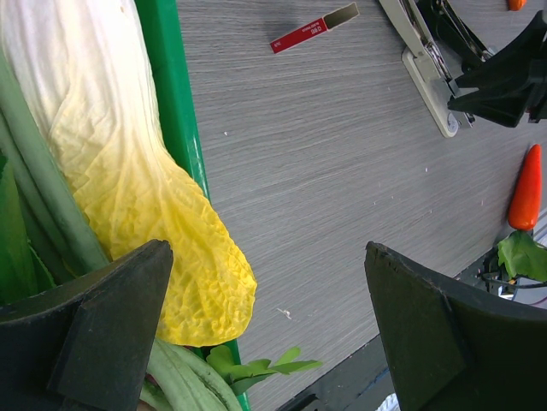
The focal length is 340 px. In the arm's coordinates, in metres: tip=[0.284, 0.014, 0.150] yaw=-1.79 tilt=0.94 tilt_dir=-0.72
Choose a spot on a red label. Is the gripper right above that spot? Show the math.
Red label: at (316, 27)
Spot straight below the gripper: (222, 234)
Error right in the picture ≈ 0.094 m
Error up in the picture ≈ 0.143 m
Picture right, in the arm's axes = (cos(yaw), sin(yaw)) = (cos(-1.79), sin(-1.79)) = (-0.217, -0.976)
Picture up, in the arm's axes = (-sin(yaw), cos(yaw)) = (0.976, -0.217)
Move = error right × picture right + error up × picture up = 0.094 × (-0.217, -0.976) + 0.143 × (0.976, -0.217) = (0.119, -0.123) m
New position = tip + move = (0.284, 0.014) + (0.119, -0.123) = (0.403, -0.109) m
Length of the move = √(0.119² + (-0.123)²) = 0.171 m
Lined up (within 0.02 m)? 0.171 ≥ 0.02, so no
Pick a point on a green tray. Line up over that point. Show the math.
Green tray: at (158, 14)
Spot straight below the gripper: (222, 234)
Error right in the picture ≈ -0.024 m
Error up in the picture ≈ 0.122 m
Picture right, in the arm's axes = (cos(yaw), sin(yaw)) = (cos(-1.79), sin(-1.79)) = (-0.217, -0.976)
Picture up, in the arm's axes = (-sin(yaw), cos(yaw)) = (0.976, -0.217)
Move = error right × picture right + error up × picture up = -0.024 × (-0.217, -0.976) + 0.122 × (0.976, -0.217) = (0.124, -0.003) m
New position = tip + move = (0.284, 0.014) + (0.124, -0.003) = (0.408, 0.011) m
Length of the move = √(0.124² + (-0.003)²) = 0.124 m
Lined up already (within 0.02 m)? 0.124 ≥ 0.02, so no
